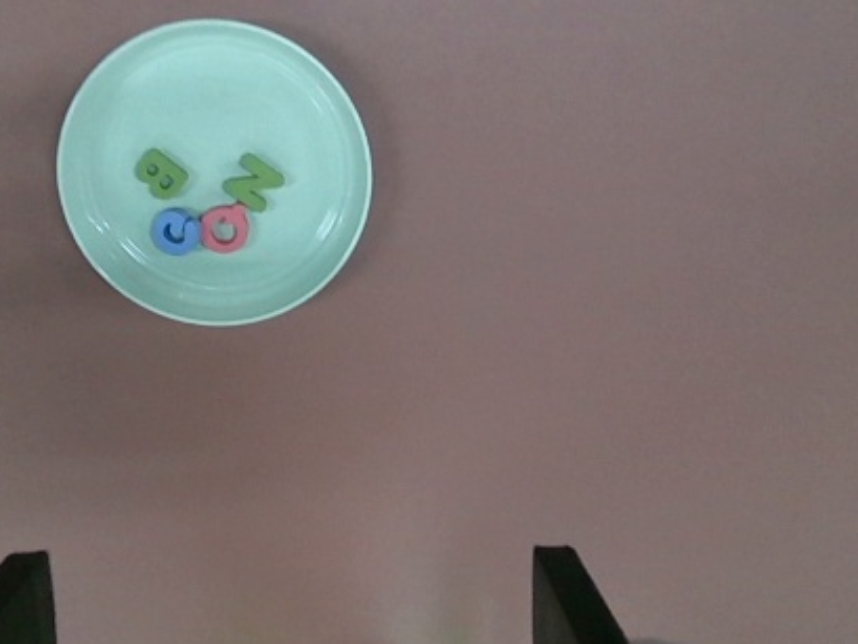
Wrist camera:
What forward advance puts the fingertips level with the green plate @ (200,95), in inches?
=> 14.5 inches
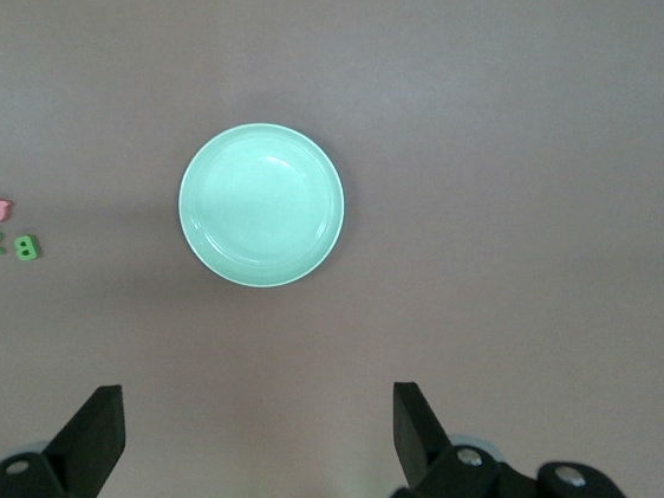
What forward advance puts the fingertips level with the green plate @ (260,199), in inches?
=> 16.1 inches
